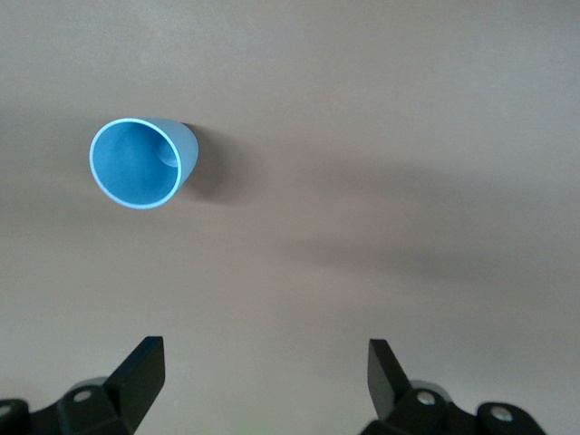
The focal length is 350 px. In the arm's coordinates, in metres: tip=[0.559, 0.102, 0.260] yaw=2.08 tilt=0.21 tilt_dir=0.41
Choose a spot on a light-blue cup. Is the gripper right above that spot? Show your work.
Light-blue cup: pixel (141, 158)
Going straight down, the gripper lands at: (285, 197)
Gap right in the image: about -0.150 m
Gap up in the image: about 0.053 m
Image right, in the arm's axes = (cos(yaw), sin(yaw)) = (cos(2.08), sin(2.08)) = (-0.487, 0.873)
Image up, in the arm's axes = (-sin(yaw), cos(yaw)) = (-0.873, -0.487)
Move = gap right * image right + gap up * image up = -0.150 * (-0.487, 0.873) + 0.053 * (-0.873, -0.487) = (0.027, -0.157) m
Target = tip + move = (0.559, 0.102) + (0.027, -0.157) = (0.586, -0.055) m
Distance to move = sqrt(0.027^2 + (-0.157)^2) = 0.159 m
Lined up (within 0.02 m)? 0.159 >= 0.02, so no
